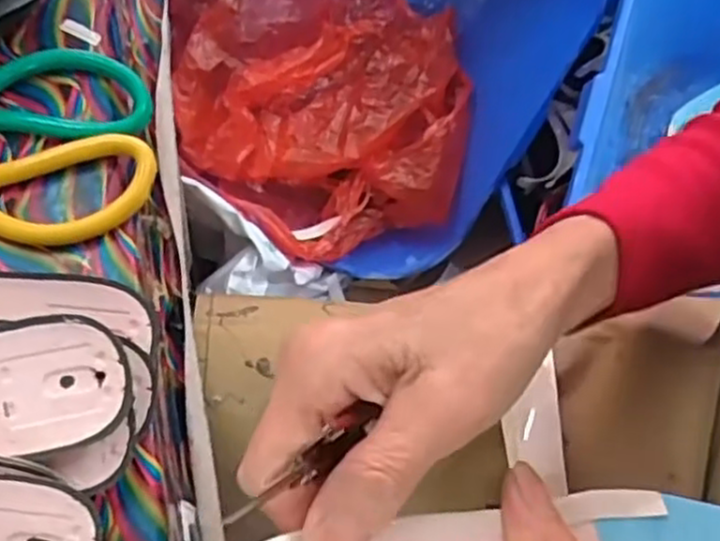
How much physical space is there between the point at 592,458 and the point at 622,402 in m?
0.03

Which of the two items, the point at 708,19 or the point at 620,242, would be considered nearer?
the point at 620,242

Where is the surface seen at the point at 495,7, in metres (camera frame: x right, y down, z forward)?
(0.182, -0.356, 1.028)

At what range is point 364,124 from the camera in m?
0.94

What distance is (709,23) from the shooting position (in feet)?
3.19

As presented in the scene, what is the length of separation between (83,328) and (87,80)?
16.2 centimetres

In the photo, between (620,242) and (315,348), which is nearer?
(315,348)

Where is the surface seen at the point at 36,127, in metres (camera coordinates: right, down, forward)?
(-0.157, -0.069, 0.349)

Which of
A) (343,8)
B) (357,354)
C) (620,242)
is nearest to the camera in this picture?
(357,354)

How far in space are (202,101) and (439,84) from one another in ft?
0.98

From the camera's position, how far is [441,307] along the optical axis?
0.24m

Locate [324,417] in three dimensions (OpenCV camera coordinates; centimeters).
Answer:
(-1.1, 4.5, 22.3)

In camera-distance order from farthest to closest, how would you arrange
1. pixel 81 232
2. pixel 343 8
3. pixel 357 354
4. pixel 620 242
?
pixel 343 8 → pixel 81 232 → pixel 620 242 → pixel 357 354

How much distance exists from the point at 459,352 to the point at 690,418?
7.74 inches

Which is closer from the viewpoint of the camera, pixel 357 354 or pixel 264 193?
pixel 357 354

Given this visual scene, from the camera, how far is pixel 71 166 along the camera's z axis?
0.34 m

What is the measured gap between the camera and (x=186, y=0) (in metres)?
0.93

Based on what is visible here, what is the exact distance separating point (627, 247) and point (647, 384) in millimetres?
117

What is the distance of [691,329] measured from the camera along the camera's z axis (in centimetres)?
44.2

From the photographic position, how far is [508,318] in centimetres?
24.5

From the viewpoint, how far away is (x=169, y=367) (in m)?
0.38

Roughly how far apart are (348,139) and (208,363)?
1.960 ft

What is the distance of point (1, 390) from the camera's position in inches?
10.10
